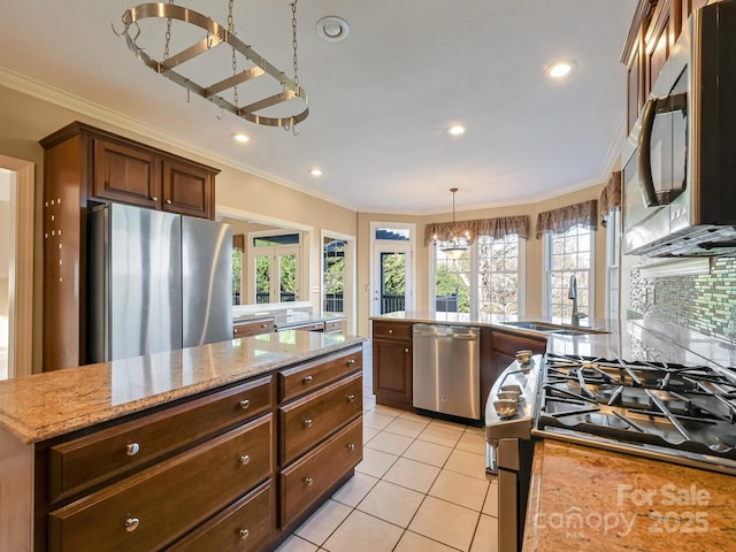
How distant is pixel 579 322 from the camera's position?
9.13 feet

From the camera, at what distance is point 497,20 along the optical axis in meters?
1.86

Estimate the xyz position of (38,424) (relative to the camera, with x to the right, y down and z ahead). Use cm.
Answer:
(-82, 37, 86)

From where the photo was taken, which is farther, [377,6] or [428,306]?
[428,306]

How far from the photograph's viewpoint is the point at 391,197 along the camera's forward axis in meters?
5.71

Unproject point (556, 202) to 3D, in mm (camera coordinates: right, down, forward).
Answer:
(2917, -1133, 5379)

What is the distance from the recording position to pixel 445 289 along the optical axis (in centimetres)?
669

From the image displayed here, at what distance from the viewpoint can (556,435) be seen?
2.38 ft

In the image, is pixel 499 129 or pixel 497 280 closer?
pixel 499 129

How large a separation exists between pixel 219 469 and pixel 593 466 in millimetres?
1218

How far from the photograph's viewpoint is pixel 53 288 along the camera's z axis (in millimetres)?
2408

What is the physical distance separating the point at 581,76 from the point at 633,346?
1.85 meters

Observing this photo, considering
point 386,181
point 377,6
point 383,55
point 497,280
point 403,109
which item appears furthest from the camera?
point 497,280

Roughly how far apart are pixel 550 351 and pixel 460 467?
119cm

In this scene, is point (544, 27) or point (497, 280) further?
point (497, 280)

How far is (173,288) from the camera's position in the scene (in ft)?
8.37

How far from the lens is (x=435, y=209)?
6590 mm

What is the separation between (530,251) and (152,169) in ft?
17.7

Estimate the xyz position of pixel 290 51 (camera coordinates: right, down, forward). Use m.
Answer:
(-0.47, -1.37, 2.11)

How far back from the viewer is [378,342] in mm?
3361

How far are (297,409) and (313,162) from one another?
3.15 meters

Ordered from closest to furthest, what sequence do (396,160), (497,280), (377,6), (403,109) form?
(377,6) → (403,109) → (396,160) → (497,280)

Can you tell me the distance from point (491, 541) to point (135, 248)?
2683 mm
